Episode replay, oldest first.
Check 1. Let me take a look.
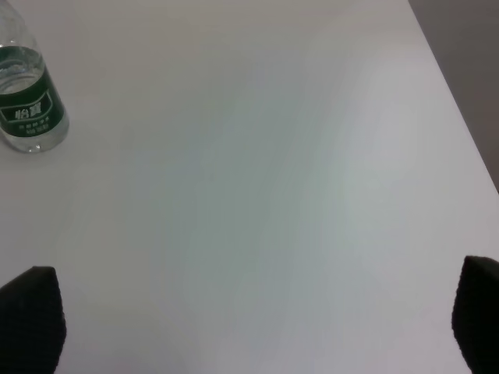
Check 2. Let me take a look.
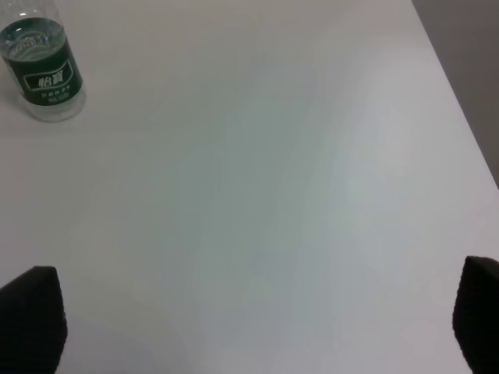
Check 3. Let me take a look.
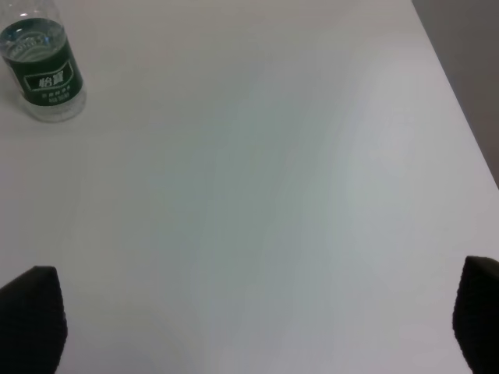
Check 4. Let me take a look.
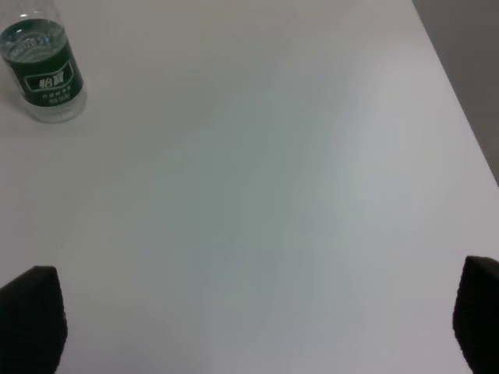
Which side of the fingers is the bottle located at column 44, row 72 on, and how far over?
18.1 centimeters to the left
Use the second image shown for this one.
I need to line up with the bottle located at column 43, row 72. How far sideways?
18.2 centimeters to the left
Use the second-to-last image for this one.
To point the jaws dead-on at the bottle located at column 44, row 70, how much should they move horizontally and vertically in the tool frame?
18.1 centimeters to the left, 1.2 centimeters up
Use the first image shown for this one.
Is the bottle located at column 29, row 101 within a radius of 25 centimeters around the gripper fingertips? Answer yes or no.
no
